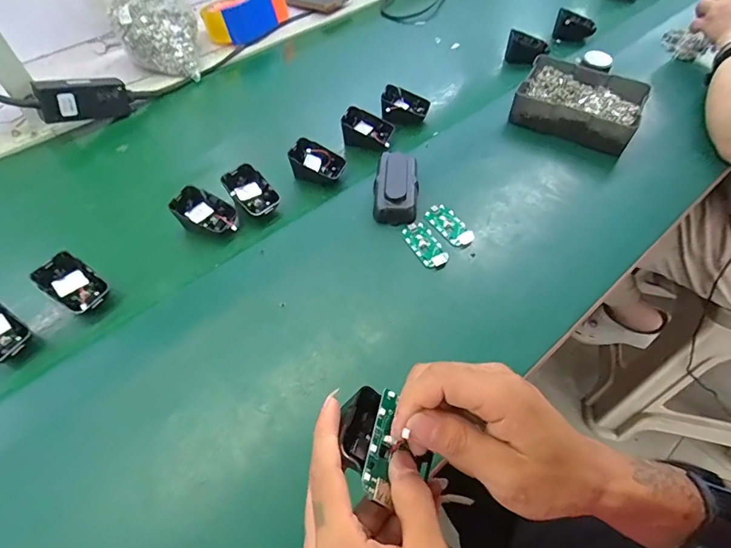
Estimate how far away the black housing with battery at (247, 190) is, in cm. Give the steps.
Endpoints: (231, 171), (269, 214)
Real size ≈ 6.8 cm
Size in pixels = √((269 − 231)² + (214 − 171)²) = 57 px
Focal length ≈ 430 px
Depth = focal length × real size / size in pixels = 430 × 6.8 / 57 = 51.3 cm
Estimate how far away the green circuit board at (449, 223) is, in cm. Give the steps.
Endpoints: (431, 207), (469, 245)
Real size ≈ 6.3 cm
Size in pixels = √((469 − 431)² + (245 − 207)²) = 54 px
Depth = focal length × real size / size in pixels = 430 × 6.3 / 54 = 50.2 cm
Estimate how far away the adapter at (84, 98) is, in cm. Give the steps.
Endpoints: (38, 103), (129, 96)
Real size ≈ 13.2 cm
Size in pixels = √((129 − 38)² + (103 − 96)²) = 91 px
Depth = focal length × real size / size in pixels = 430 × 13.2 / 91 = 62.4 cm
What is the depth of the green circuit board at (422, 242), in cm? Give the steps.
Endpoints: (409, 224), (442, 267)
Real size ≈ 6.0 cm
Size in pixels = √((442 − 409)² + (267 − 224)²) = 54 px
Depth = focal length × real size / size in pixels = 430 × 6.0 / 54 = 47.8 cm
